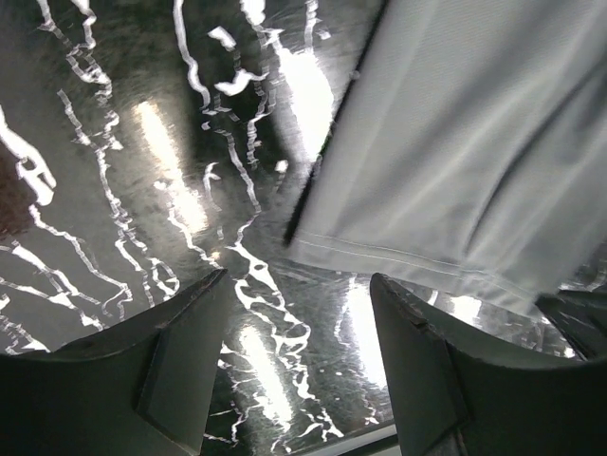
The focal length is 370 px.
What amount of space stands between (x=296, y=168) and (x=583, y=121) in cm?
18.1

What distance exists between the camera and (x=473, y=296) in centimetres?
27.9

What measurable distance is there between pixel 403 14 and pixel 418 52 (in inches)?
0.78

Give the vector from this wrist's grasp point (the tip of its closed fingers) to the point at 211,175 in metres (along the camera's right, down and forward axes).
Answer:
(-0.048, -0.049, 0.048)

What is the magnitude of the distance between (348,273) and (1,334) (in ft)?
0.700

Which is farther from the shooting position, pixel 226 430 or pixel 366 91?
pixel 226 430

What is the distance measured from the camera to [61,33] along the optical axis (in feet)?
0.512

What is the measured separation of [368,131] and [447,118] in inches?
1.84

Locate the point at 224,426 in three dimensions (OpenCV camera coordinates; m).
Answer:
(-0.065, 0.156, 0.294)

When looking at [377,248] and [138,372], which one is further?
[377,248]

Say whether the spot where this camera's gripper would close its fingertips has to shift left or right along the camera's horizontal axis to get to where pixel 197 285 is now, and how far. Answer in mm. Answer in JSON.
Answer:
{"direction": "left", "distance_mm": 33}

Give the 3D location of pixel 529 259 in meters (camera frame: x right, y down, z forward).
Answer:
(0.167, 0.021, 0.272)

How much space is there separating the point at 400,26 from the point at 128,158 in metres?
0.150

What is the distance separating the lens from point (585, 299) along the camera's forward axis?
10.28 inches

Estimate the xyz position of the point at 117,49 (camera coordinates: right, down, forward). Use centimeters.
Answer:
(-8.4, -8.1, 16.3)

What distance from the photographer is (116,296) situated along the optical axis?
22.0cm

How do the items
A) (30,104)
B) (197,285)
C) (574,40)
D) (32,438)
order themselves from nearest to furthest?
(32,438) → (197,285) → (30,104) → (574,40)

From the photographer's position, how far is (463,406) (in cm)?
6.8

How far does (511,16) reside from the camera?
188 mm

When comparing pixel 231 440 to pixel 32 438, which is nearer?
pixel 32 438

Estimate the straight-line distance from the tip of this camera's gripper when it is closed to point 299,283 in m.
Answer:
0.094

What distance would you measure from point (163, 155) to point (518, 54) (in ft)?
0.644

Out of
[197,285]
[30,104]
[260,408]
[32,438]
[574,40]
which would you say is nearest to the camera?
[32,438]

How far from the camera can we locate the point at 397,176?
0.219 meters

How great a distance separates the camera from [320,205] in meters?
0.218

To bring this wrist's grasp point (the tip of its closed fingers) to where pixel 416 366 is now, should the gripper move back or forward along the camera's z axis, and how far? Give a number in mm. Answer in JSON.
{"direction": "back", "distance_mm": 55}

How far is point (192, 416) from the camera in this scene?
0.100m
